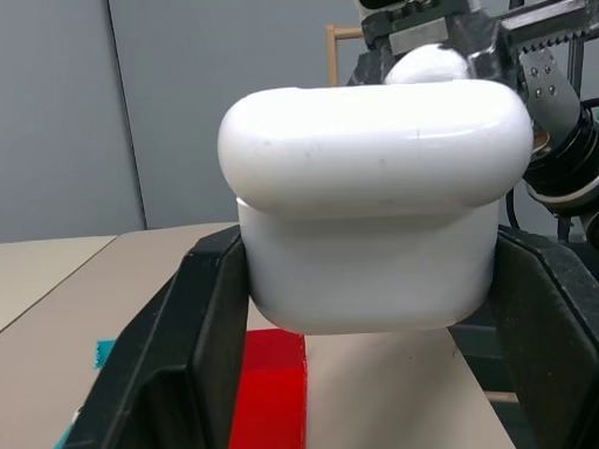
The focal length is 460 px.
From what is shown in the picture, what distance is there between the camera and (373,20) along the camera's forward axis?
0.172 meters

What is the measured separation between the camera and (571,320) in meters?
0.062

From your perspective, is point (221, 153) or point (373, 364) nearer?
point (221, 153)

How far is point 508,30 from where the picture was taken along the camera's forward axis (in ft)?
0.472

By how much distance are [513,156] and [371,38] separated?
0.393ft

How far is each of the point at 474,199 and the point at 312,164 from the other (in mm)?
27

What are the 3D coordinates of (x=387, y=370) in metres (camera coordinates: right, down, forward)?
(0.060, 0.098, 0.309)

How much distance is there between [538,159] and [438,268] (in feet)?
0.755

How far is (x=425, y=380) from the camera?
29.4cm

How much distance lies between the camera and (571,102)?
10.08 inches

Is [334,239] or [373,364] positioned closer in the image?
[334,239]

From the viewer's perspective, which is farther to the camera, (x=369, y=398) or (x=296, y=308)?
(x=369, y=398)

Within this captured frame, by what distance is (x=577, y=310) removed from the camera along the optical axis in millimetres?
62

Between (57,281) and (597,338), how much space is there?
1.870ft

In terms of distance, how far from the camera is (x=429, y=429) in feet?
0.826

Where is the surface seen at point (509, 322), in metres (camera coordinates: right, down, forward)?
(0.038, 0.018, 0.080)

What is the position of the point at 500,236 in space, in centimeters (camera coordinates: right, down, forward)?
(3.9, 0.2, 8.7)

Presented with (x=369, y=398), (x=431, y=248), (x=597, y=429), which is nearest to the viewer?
(x=597, y=429)

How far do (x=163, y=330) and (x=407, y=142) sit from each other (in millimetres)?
45

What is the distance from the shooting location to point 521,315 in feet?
0.250

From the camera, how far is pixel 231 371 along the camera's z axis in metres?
0.077

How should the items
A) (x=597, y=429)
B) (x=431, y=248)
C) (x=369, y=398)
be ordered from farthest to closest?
(x=369, y=398) > (x=431, y=248) > (x=597, y=429)

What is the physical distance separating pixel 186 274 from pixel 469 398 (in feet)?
0.820
